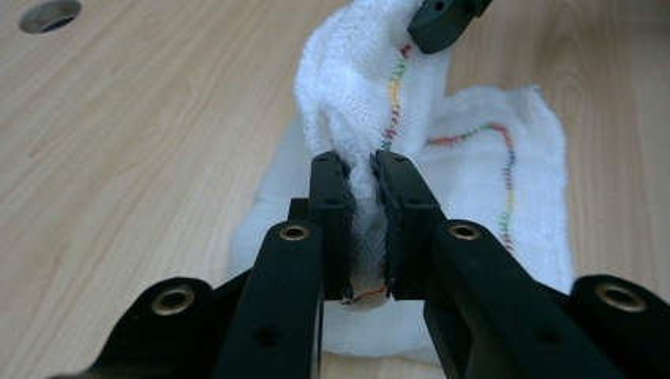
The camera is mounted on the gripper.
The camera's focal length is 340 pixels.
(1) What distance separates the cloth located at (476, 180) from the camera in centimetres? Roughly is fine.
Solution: 18 cm
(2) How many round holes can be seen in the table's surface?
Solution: There is one round hole visible in the surface.
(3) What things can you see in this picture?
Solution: A white cloth with multicolored stitching, black gripper parts, and a light wood-grain surface with a round hole in it are in view.
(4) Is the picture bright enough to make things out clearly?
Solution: Yes, the scene is lit well enough to make things out, though the image looks a little soft.
